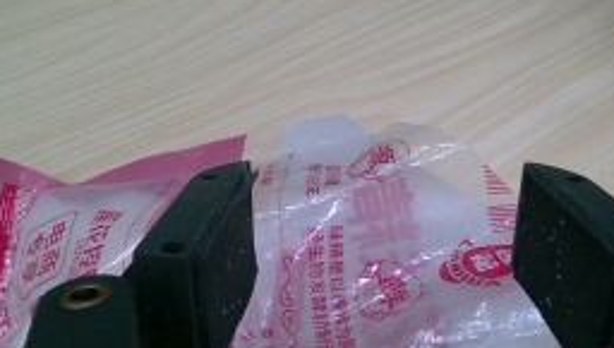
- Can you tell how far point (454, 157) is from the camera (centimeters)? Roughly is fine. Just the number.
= 16
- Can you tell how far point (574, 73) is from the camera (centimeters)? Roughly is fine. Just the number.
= 24
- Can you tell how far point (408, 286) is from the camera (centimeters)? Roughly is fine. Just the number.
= 14
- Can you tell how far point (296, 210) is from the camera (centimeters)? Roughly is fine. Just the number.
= 15
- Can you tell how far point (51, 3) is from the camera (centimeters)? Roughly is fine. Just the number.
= 32
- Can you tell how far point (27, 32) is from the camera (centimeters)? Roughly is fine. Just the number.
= 30
